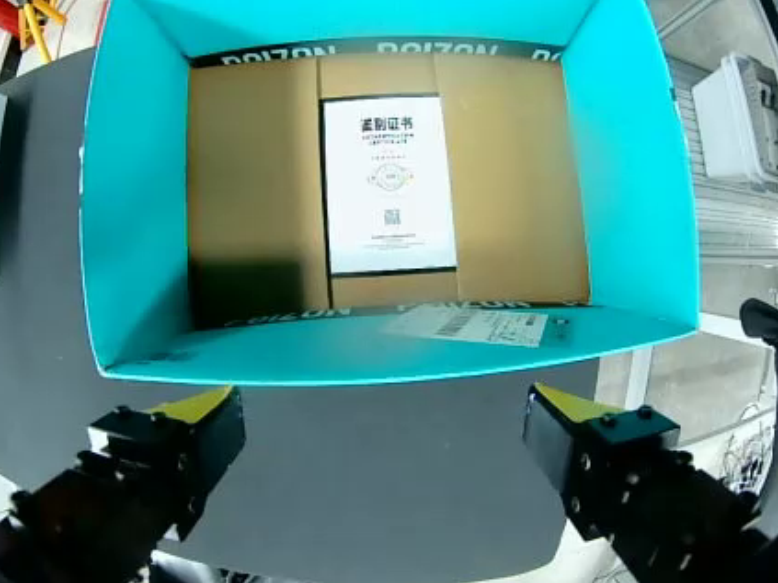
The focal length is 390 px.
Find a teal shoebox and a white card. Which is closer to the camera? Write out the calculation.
Teal shoebox: at (146, 188), depth ≈ 26.8 cm
White card: at (387, 184), depth ≈ 34.8 cm
Depths: 26.8 < 34.8
Closer to the camera: teal shoebox
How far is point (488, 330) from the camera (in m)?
0.25
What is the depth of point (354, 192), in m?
0.35
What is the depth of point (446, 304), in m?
0.34
